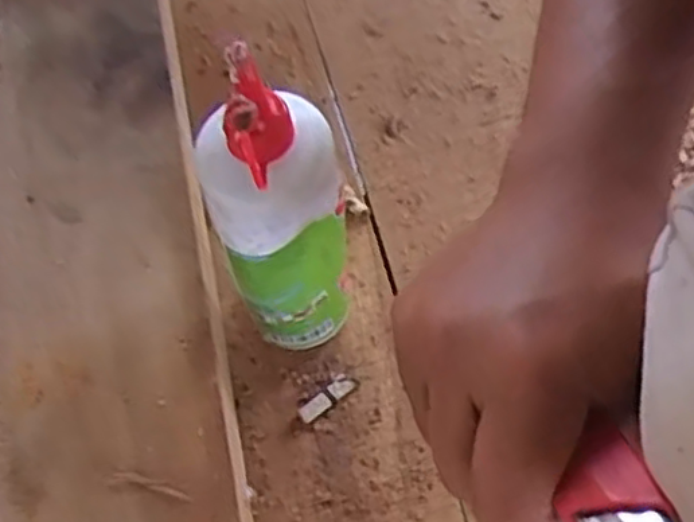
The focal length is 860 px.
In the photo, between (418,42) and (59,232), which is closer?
(59,232)

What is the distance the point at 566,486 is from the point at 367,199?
38.5 cm

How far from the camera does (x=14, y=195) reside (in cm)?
50.9

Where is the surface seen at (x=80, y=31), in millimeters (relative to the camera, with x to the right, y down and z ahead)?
(-176, -151, 573)

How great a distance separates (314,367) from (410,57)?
253 mm

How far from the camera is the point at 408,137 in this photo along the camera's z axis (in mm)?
625

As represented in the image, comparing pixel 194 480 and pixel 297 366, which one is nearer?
pixel 194 480

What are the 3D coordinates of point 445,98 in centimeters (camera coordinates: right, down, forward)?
(7.3, -12.0, 63.8)

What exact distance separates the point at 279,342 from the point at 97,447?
0.454ft

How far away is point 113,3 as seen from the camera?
0.583 metres

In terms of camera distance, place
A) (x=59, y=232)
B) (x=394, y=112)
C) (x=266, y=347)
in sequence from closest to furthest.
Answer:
(x=59, y=232), (x=266, y=347), (x=394, y=112)

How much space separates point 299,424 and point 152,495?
0.120m

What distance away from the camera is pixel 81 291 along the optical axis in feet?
1.585

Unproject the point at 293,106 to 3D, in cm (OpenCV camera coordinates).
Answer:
(-2.5, -7.3, 41.2)

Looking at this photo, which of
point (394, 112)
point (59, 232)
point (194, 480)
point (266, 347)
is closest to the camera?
point (194, 480)

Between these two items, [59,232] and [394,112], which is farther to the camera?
[394,112]

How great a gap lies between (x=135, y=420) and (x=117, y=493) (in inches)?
1.51

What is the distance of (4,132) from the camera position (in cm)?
52.7

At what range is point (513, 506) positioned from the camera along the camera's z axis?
0.233 meters

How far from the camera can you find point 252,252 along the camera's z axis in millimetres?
426

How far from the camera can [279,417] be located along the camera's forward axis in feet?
1.733

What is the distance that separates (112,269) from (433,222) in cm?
22.1

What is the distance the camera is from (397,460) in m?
0.515
